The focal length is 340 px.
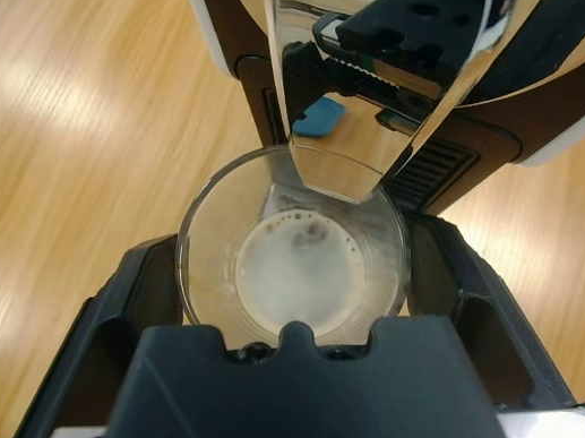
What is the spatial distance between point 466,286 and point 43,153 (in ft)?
0.903

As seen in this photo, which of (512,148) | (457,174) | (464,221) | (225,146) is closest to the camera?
(512,148)

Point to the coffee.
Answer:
[293,278]

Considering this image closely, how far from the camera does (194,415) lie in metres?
0.045

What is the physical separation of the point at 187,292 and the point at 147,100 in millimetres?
185

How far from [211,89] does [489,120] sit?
0.202 meters

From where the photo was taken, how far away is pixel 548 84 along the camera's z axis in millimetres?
68

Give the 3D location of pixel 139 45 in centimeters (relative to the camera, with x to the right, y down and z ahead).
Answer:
(-11.1, -12.4, 25.8)

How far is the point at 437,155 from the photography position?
105 millimetres

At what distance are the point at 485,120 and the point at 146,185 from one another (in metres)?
0.204

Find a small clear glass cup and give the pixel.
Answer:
[197, 256]

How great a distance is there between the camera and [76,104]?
0.248 m

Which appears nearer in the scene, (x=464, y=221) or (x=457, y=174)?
(x=457, y=174)

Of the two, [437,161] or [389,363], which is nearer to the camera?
[389,363]

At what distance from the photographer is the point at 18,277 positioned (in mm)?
217

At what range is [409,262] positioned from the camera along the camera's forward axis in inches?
4.24

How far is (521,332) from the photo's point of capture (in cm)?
6.8

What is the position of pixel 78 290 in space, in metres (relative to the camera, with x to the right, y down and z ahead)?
(-0.136, 0.045, 0.212)

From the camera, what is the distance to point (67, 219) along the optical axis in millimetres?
225
